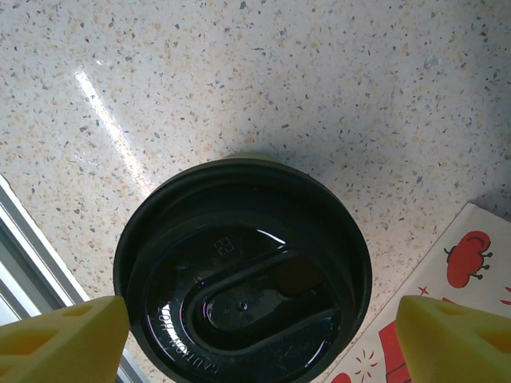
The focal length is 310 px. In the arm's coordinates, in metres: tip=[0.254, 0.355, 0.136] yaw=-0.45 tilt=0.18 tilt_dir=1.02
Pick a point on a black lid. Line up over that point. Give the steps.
Black lid: pixel (242, 265)
Where the gripper would land: (260, 300)
Error right in the image ~ -0.006 m
Error up in the image ~ 0.014 m
Image right, in the arm's axes = (cos(yaw), sin(yaw)) = (cos(-0.45), sin(-0.45)) = (0.900, -0.435)
Image up, in the arm's axes = (-sin(yaw), cos(yaw)) = (0.435, 0.900)
Move = error right * image right + error up * image up = -0.006 * (0.900, -0.435) + 0.014 * (0.435, 0.900) = (0.001, 0.015) m
Goal = tip + move = (0.254, 0.355) + (0.001, 0.015) = (0.255, 0.370) m
Length of the move = sqrt(0.001**2 + 0.015**2) = 0.015 m
Lined up already (within 0.02 m)? 0.015 < 0.02, so yes
